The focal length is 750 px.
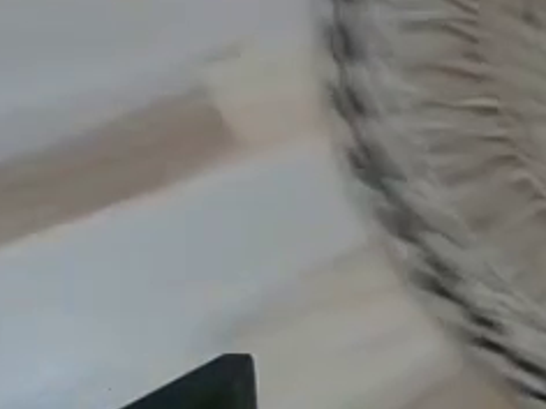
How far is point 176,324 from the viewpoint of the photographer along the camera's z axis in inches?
9.09

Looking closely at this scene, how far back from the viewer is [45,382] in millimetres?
218

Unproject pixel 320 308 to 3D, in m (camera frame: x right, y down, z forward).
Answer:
(0.016, 0.033, 0.240)

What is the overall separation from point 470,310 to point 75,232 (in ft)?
0.42

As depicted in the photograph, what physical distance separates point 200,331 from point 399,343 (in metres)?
0.06

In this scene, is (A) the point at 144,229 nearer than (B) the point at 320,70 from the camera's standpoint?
Yes

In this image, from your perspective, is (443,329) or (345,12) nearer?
(443,329)

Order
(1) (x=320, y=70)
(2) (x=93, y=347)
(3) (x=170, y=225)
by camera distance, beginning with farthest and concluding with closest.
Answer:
1. (1) (x=320, y=70)
2. (3) (x=170, y=225)
3. (2) (x=93, y=347)

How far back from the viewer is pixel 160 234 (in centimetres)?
24.3

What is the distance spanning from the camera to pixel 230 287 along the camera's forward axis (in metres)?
0.24

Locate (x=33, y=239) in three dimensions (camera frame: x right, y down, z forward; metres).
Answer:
(-0.069, 0.011, 0.236)

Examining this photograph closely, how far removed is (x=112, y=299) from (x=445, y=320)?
104 millimetres

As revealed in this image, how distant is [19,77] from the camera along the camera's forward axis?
0.849 ft

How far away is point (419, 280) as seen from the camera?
0.25 meters

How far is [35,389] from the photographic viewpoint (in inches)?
8.56

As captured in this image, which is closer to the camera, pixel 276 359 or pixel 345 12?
pixel 276 359

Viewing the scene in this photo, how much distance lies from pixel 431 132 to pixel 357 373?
9.5 centimetres

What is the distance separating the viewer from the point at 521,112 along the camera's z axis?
28.5cm

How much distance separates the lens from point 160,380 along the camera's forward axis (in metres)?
0.22

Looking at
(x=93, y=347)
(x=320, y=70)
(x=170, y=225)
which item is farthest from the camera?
(x=320, y=70)

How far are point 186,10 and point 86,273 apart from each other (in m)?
0.10

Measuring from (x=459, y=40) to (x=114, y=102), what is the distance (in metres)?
0.13

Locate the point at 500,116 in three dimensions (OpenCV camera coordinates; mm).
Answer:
(88, -34, 283)
